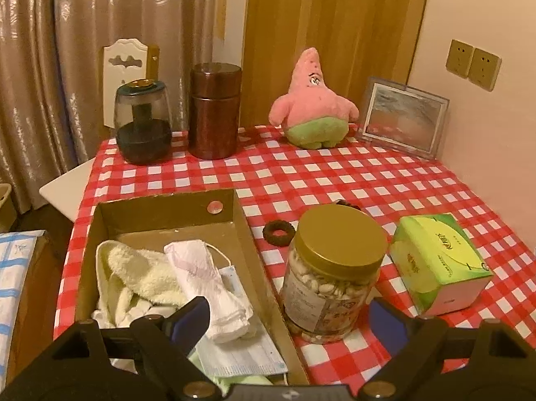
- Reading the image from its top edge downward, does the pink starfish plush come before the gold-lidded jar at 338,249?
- yes
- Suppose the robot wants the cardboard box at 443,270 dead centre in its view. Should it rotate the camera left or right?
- right
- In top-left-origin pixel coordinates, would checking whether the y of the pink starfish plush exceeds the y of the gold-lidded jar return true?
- no
